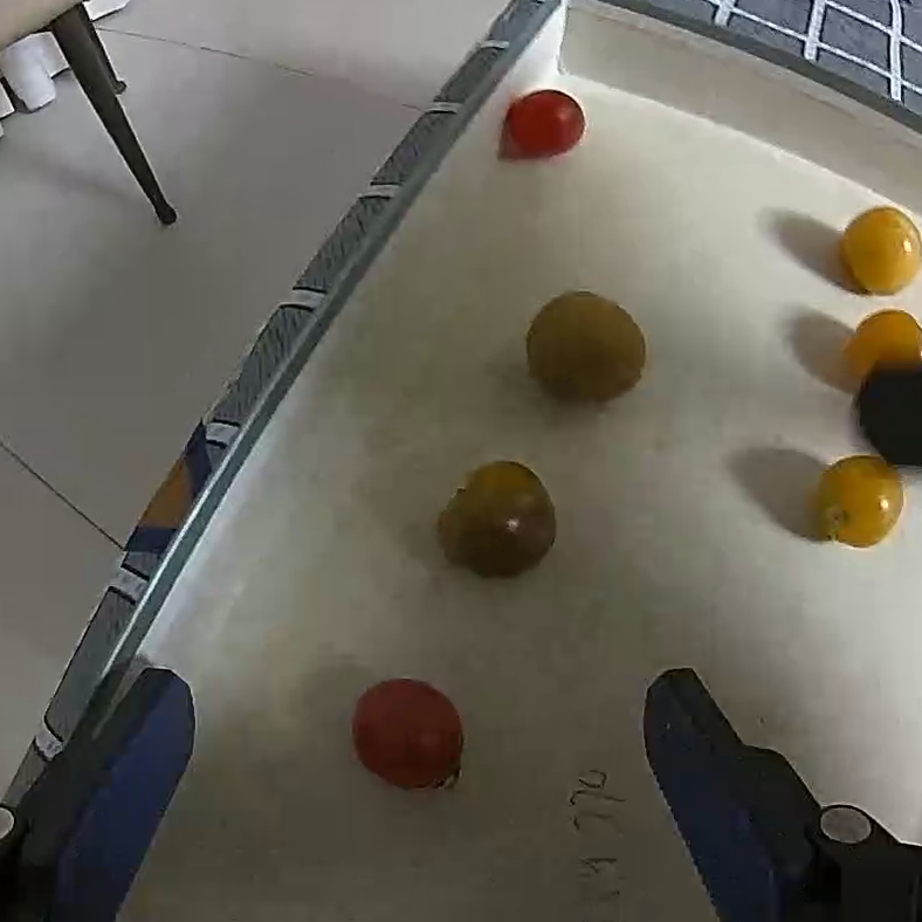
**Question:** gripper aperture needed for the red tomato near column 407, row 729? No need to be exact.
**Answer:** Roughly 2 centimetres.

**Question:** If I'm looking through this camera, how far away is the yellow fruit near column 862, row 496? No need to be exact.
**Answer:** 13 centimetres or so.

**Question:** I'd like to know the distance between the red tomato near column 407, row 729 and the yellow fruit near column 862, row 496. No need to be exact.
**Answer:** Estimated: 10 centimetres.

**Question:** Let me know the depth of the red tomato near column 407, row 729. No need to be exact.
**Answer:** Close to 12 centimetres.

